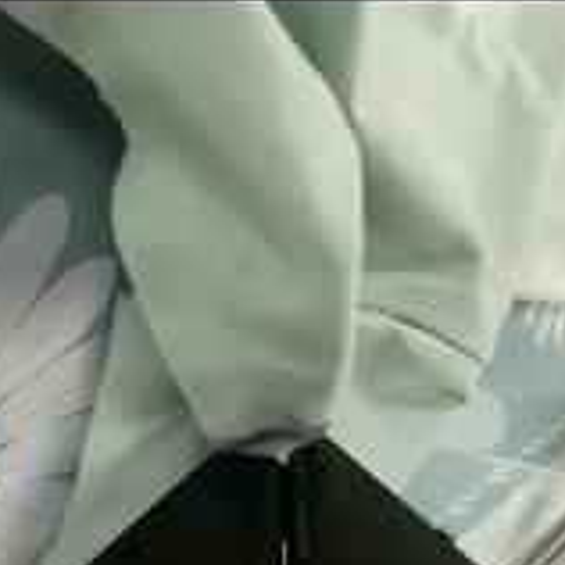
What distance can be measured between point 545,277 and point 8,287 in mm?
258

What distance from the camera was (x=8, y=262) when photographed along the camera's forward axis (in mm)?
177

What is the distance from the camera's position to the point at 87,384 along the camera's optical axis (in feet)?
0.648

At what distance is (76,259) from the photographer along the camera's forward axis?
18.9cm

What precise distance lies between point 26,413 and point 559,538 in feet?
1.334

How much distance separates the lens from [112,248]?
0.196 meters

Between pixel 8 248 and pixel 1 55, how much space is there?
0.038 m

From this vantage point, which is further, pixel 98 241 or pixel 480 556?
pixel 480 556

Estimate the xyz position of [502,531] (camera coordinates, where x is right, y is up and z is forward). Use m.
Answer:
(0.111, -0.126, 0.428)

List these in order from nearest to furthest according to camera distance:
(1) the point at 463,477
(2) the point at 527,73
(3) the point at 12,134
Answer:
(3) the point at 12,134 → (2) the point at 527,73 → (1) the point at 463,477

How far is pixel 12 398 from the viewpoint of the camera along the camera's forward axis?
0.601 ft

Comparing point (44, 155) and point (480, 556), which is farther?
point (480, 556)

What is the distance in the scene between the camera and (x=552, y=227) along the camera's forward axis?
36.5cm

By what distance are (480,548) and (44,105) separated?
0.322 m

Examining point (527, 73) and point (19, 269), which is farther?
point (527, 73)

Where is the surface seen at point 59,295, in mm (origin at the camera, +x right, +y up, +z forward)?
(-49, -3, 187)

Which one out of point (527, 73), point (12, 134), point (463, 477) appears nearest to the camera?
point (12, 134)

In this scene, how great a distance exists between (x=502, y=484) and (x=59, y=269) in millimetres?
291

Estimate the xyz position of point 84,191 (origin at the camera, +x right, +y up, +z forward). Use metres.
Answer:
(-0.043, 0.020, 0.187)

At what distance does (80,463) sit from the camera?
7.42 inches

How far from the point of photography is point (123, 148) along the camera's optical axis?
0.193 m

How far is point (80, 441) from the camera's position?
19.9cm

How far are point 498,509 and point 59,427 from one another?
284 millimetres
